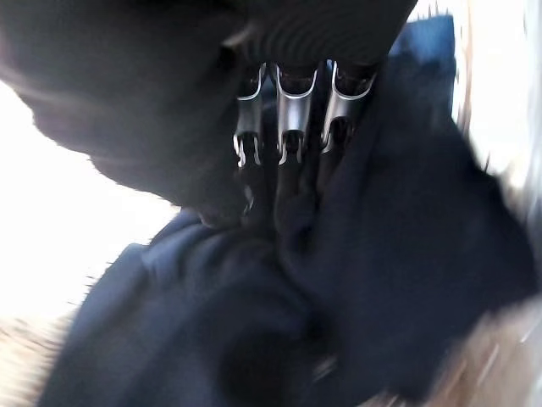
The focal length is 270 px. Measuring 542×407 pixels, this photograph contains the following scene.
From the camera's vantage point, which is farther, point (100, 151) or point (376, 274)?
point (376, 274)

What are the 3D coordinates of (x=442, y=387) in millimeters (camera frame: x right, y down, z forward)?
(87, 81, 126)

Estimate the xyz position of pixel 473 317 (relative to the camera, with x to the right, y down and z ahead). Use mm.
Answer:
(77, 36, 96)

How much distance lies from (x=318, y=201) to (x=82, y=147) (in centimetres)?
8.1

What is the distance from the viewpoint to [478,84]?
0.448 feet

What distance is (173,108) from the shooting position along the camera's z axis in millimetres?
58

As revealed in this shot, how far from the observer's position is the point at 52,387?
105 millimetres

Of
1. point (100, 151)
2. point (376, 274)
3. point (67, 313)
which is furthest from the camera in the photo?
point (67, 313)

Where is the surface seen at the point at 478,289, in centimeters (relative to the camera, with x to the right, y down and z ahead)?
(8.0, 2.6, 9.7)

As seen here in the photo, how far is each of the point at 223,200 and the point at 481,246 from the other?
98 mm

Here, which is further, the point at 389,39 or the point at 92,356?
the point at 92,356

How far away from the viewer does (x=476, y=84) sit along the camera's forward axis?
138mm

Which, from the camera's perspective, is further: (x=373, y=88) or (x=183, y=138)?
(x=373, y=88)

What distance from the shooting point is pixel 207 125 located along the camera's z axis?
6.7 centimetres

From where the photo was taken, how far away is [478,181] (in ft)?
0.365

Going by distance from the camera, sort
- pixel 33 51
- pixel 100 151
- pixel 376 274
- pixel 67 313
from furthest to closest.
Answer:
pixel 67 313
pixel 376 274
pixel 100 151
pixel 33 51

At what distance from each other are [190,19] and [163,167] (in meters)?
0.036

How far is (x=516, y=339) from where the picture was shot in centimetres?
11.2

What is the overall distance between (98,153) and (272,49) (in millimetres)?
48

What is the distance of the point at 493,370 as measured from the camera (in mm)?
118

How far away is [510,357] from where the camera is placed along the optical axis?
0.374ft

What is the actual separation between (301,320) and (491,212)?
8.6cm

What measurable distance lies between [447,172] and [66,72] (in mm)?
132
